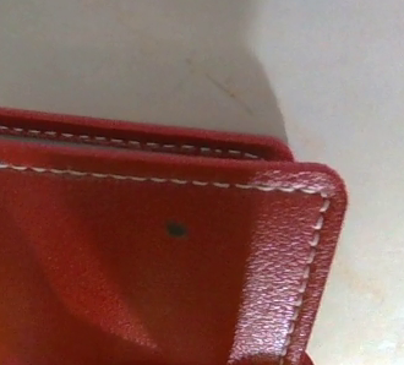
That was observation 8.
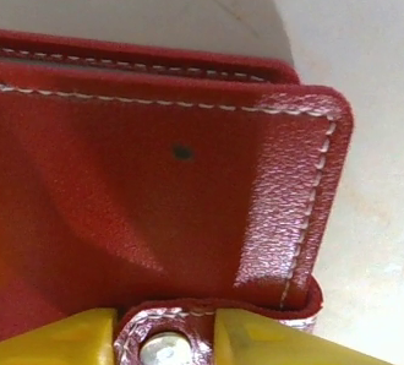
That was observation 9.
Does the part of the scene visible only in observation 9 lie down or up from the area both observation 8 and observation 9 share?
down
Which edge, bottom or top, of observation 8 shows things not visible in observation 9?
top
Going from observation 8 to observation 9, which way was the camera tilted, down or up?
down
